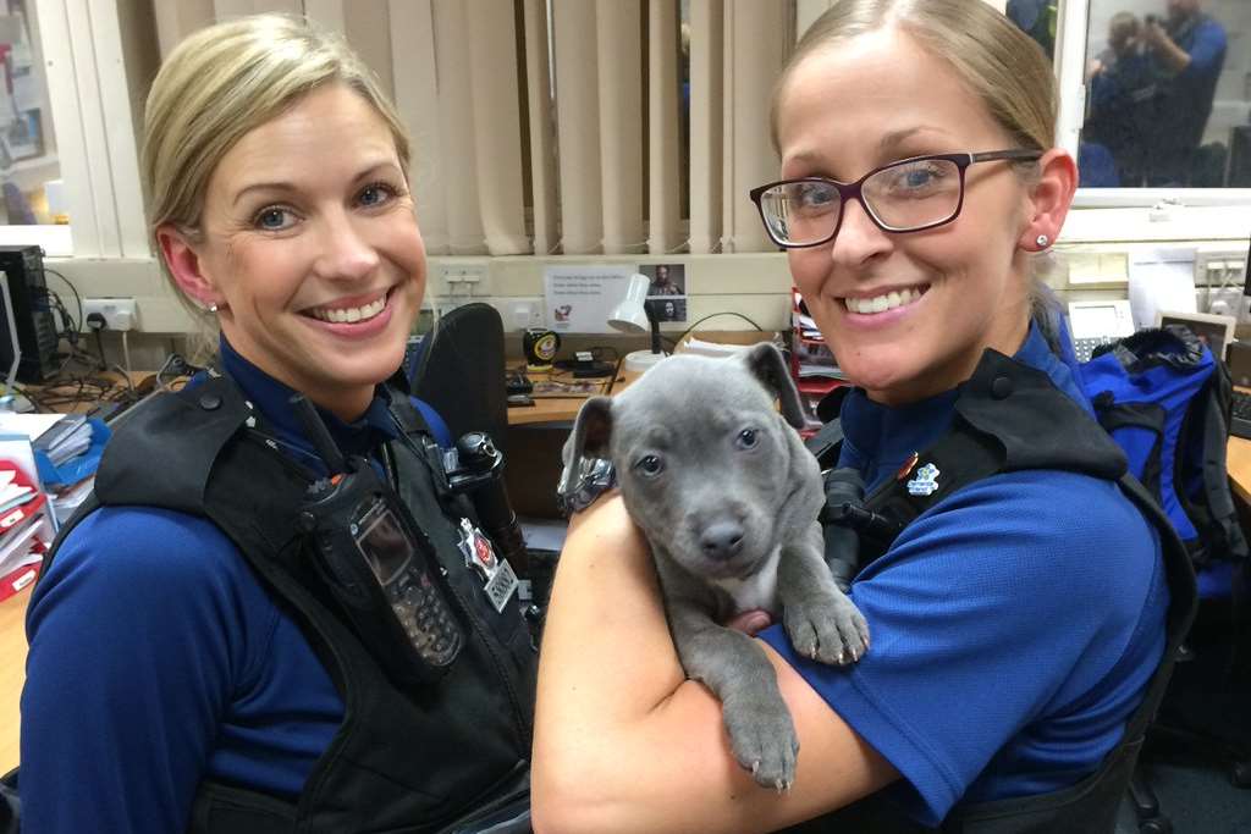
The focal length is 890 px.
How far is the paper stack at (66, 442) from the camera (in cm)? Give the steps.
Opposite edges: (33, 441), (91, 441)
True span parallel to the image plane: about 13.3 cm
Span in pixels = 91 - 33 = 58 px
Distance from the camera = focal length * true span / span in pixels = 890 * 13.3 / 58 = 204.1 cm
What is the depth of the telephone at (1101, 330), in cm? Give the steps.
Opposite edges: (1070, 330), (1134, 330)
True span parallel to the image plane: about 22.3 cm
Span in pixels = 1134 - 1070 = 64 px
Distance from the camera = focal length * true span / span in pixels = 890 * 22.3 / 64 = 310.1 cm
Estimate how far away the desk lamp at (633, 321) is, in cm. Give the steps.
Opposite edges: (630, 274), (651, 366)
True span parallel to the image plane: about 33.6 cm
Span in pixels = sqrt((651 - 630)^2 + (366 - 274)^2) = 94 px
Distance from the camera = focal length * true span / span in pixels = 890 * 33.6 / 94 = 318.1 cm
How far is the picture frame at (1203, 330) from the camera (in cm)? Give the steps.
Opposite edges: (1160, 314), (1227, 353)
True span parallel to the image plane: about 23.9 cm
Span in pixels = sqrt((1227 - 1160)^2 + (353 - 314)^2) = 78 px
Distance from the camera = focal length * true span / span in pixels = 890 * 23.9 / 78 = 272.7 cm
